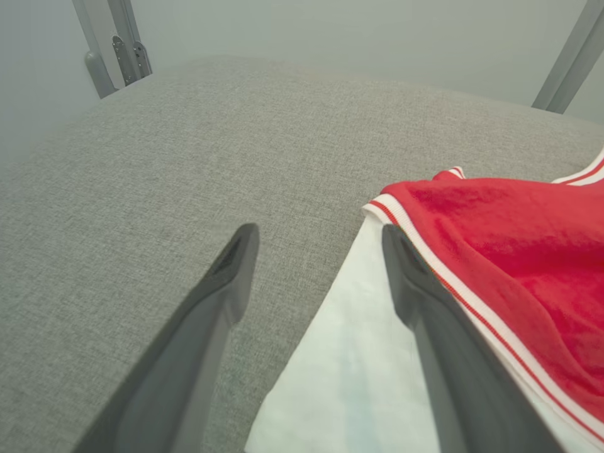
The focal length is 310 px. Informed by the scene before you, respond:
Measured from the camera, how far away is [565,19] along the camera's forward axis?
496mm

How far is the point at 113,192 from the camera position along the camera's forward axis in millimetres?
207

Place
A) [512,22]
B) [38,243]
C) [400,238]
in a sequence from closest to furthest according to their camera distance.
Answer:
[400,238]
[38,243]
[512,22]

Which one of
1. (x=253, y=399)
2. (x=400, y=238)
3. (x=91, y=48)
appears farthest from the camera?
(x=91, y=48)

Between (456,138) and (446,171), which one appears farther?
(456,138)

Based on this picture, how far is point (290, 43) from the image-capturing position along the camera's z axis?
68.0 centimetres

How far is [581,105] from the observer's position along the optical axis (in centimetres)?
58.4

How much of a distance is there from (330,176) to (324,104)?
0.378ft

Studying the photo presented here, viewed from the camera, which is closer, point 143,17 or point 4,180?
point 4,180

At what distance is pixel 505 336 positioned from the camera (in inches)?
5.44

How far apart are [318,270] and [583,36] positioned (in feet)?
2.321

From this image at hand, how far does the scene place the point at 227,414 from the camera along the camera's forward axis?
0.129m

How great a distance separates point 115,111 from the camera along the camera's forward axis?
0.291 metres

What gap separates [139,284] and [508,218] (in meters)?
0.202

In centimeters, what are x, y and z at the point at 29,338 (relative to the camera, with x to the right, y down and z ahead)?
(-13.1, 5.4, 14.7)

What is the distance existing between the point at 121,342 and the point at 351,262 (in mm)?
118

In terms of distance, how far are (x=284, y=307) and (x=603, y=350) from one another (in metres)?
0.147

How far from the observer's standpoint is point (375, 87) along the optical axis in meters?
0.333

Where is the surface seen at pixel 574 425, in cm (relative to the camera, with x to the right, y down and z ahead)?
(10.9, 8.0, 11.6)

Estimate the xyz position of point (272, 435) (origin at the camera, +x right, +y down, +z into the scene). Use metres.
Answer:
(-0.011, 0.082, 0.122)

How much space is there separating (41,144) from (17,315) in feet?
0.570

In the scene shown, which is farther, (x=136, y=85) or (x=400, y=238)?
(x=136, y=85)

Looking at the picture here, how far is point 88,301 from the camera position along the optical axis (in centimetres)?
15.8
